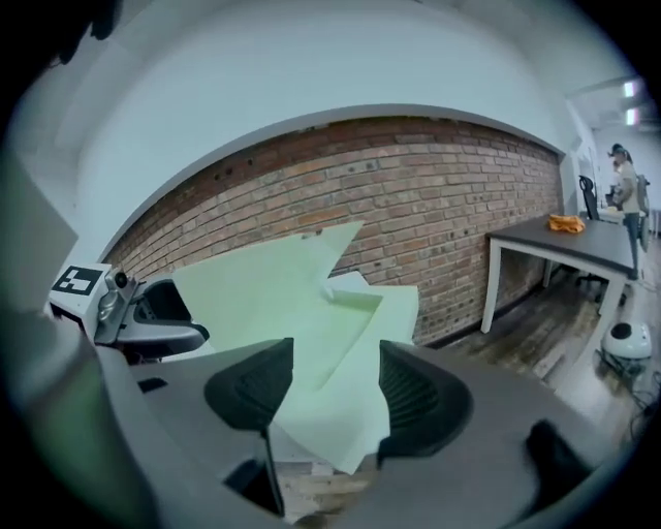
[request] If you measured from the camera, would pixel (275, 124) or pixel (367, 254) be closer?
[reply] Pixel (275, 124), it seems.
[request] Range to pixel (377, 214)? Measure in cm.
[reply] Its depth is about 69 centimetres.
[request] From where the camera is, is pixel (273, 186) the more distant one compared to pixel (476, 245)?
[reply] No.
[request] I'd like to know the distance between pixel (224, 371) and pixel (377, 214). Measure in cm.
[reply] roughly 74 centimetres
